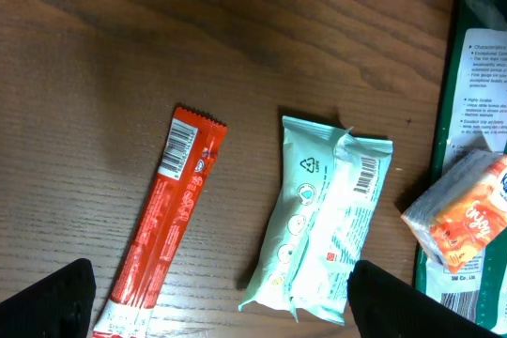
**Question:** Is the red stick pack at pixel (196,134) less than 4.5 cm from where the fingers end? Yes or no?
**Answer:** No.

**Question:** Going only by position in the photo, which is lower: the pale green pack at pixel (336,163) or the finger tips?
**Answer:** The finger tips.

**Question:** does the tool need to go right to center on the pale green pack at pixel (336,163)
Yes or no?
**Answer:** Yes.

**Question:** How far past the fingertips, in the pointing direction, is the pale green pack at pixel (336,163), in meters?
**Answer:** 0.097 m.

